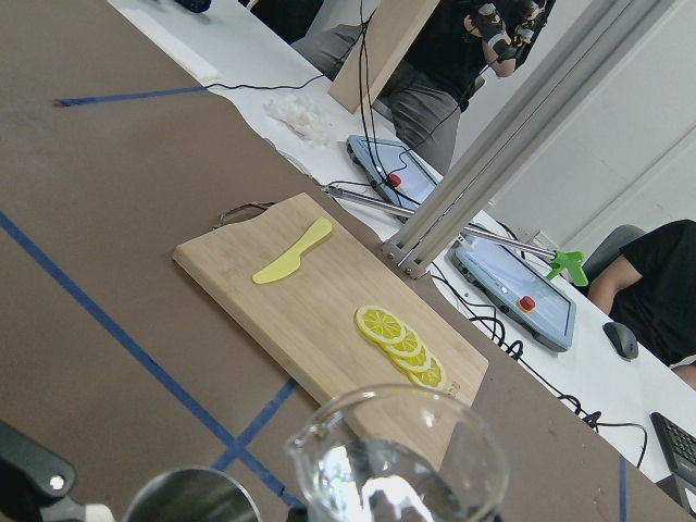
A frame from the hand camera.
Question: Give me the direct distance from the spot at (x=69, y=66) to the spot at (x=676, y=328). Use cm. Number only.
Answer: 170.6

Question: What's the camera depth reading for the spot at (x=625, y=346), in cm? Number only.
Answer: 119.2

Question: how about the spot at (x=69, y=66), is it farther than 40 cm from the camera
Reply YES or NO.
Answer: YES

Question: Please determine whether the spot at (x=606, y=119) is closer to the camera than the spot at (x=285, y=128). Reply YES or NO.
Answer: NO

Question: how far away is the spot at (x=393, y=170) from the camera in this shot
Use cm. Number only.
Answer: 113.0

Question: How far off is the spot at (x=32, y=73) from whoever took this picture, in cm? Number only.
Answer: 57.1

